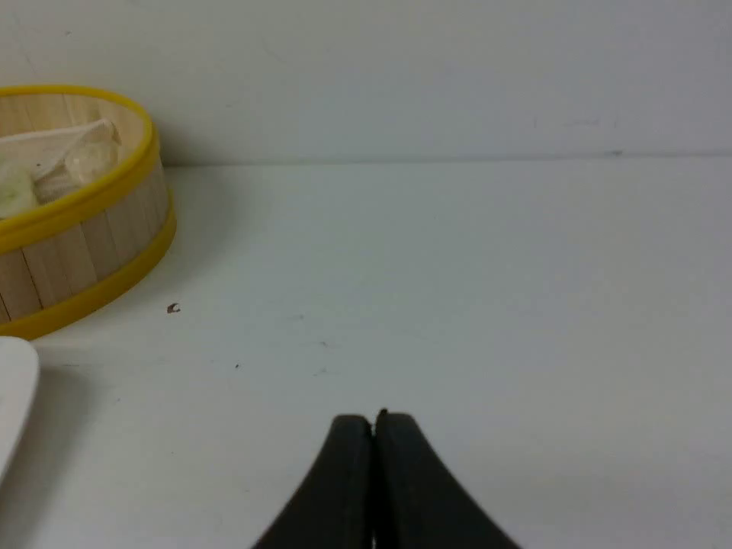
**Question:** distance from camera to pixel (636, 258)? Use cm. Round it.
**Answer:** About 45 cm from the camera.

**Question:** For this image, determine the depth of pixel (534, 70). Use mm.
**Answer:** Approximately 528 mm.

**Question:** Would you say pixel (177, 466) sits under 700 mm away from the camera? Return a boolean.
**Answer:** true

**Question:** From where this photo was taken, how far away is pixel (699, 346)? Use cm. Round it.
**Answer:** About 38 cm.

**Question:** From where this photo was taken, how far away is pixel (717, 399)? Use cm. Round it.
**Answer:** Looks like 35 cm.

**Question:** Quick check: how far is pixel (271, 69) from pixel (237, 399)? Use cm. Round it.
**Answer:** Close to 29 cm.

